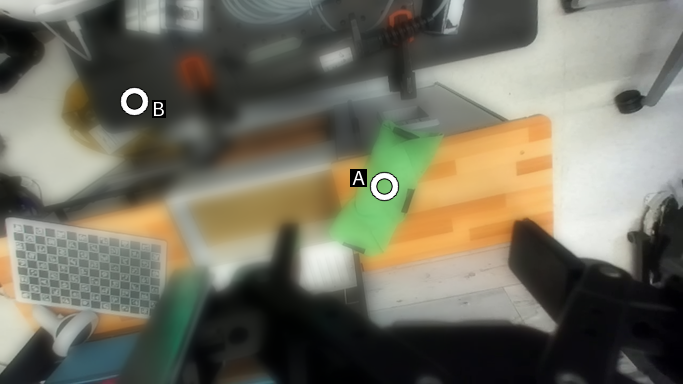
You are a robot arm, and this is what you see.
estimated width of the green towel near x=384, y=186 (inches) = 4.2
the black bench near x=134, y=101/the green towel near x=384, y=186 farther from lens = green towel
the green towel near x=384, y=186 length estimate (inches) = 10.2
